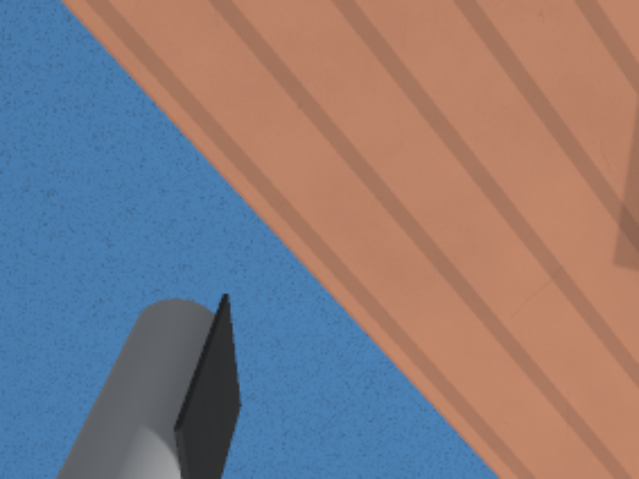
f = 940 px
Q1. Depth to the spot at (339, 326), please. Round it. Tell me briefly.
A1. Seen from the camera, the spot at (339, 326) lies at a depth of 137 cm.

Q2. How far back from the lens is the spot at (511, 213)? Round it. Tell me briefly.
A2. The estimated depth of the spot at (511, 213) from the camera is 33 cm.

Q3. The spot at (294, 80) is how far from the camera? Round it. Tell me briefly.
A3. The spot at (294, 80) has a depth from the camera of 31 cm.

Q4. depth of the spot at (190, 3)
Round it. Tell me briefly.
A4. The camera sees the spot at (190, 3) at a depth of 30 cm.

